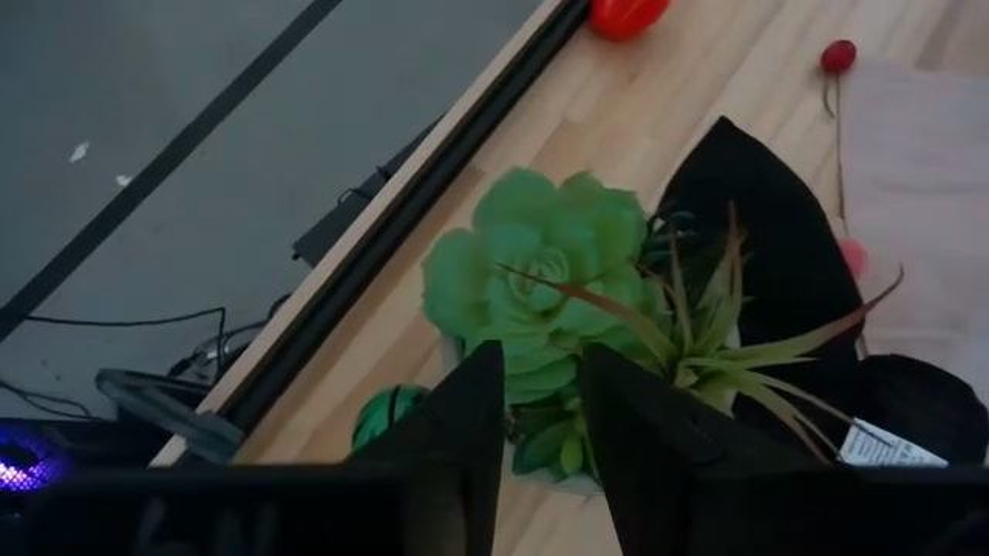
If the black cloth near 757,218 were shoved to the right across the picture, would it head toward the middle or the edge?
Answer:
The edge
Which way should the camera pan to bring the small white tag near 880,445 to the middle of the frame: right or left?
Answer:
Right
